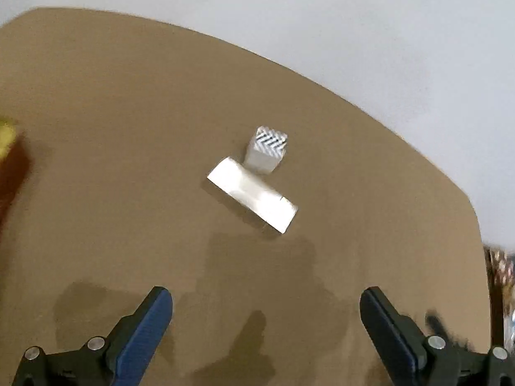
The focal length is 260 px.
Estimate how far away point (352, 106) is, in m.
0.402
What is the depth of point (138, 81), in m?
0.245
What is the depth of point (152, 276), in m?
0.178
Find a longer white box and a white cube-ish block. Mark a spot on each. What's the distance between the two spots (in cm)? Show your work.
Longer white box: pixel (253, 194), depth ≈ 22.5 cm
White cube-ish block: pixel (267, 148), depth ≈ 24.4 cm
Difference across the image ≈ 4.8 cm
Depth difference = 24.4 − 22.5 = 1.9 cm
Straight-line distance = √(difference across the image² + depth difference²) = √(4.8² + 1.9²) = 5.2 cm
